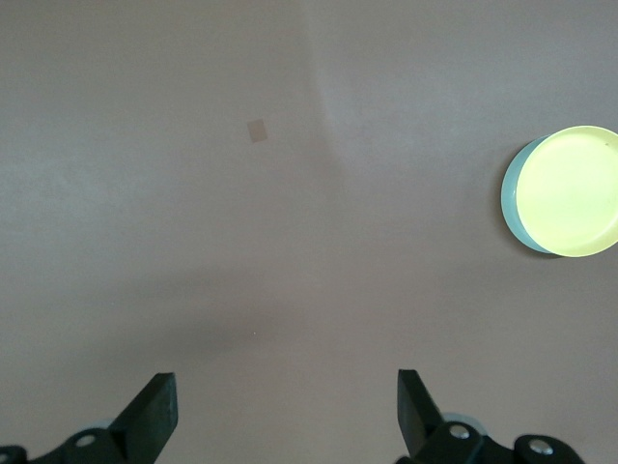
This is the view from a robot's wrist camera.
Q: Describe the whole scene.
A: A plain greyish surface fills most of the view, with a small brownish square mark on it. Round yellow-green and light blue dishware is at the right edge. Two black gripper fingers reach in from the bottom.
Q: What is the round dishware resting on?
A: The round dishware is resting on a plain greyish surface.
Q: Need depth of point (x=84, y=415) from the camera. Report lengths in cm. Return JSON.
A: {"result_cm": 59.4}
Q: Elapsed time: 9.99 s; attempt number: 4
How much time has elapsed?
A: 9.99 s
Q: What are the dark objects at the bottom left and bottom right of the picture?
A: Black gripper fingers
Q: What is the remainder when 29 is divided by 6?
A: The remainder is 5.
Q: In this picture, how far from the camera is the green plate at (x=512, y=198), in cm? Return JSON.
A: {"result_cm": 53.7}
